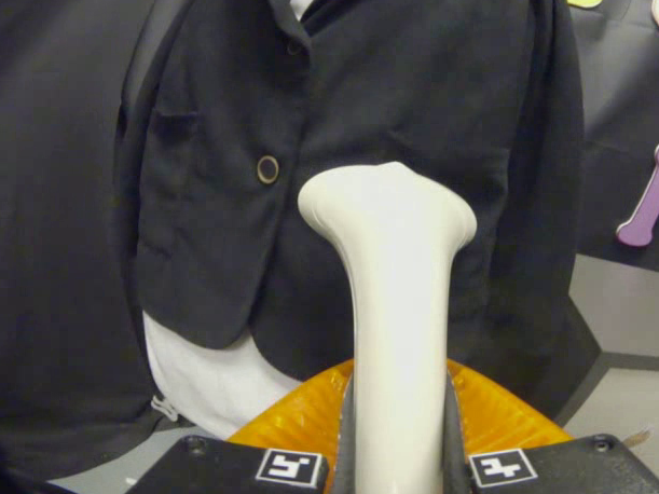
The Euclidean distance from the white shirt seen at (211, 381) to the black blazer seen at (364, 110) measures 0.340 meters.
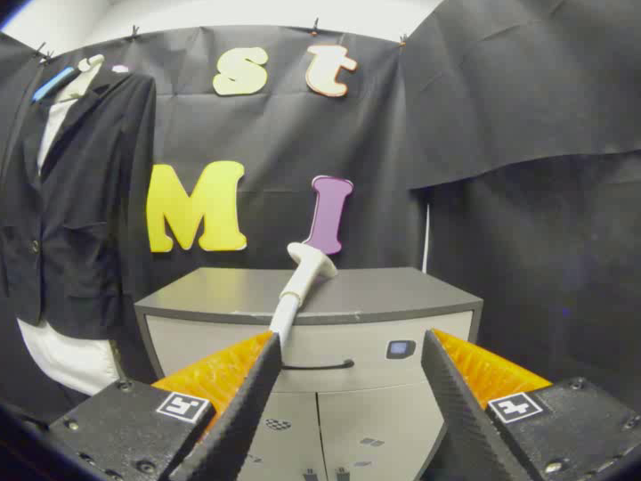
The Euclidean distance from the curved dark handle seen at (326, 367) to the small dark square panel seen at (401, 348) measures 0.113 meters.
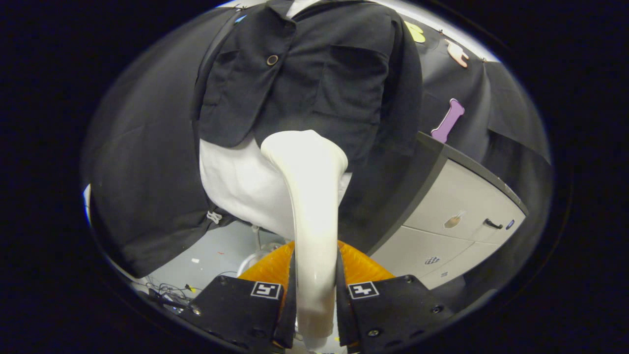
The Euclidean distance from the black jacket seen at (314, 84) to the white mannequin torso seen at (236, 181) measures 0.254 meters.
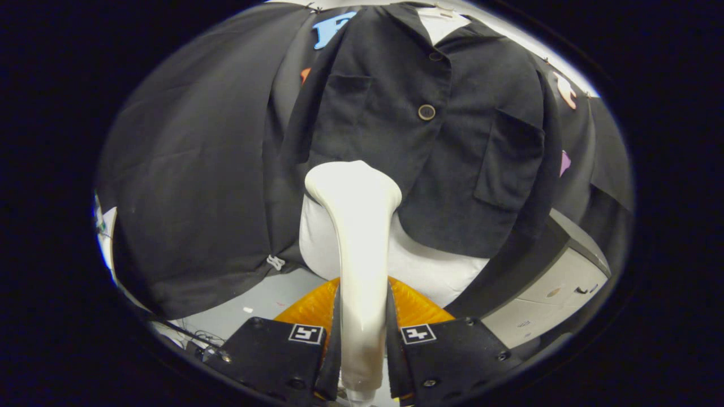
The Euclidean distance from pixel (362, 90) to the steamer handle seen at (361, 271) measures 0.263 meters.
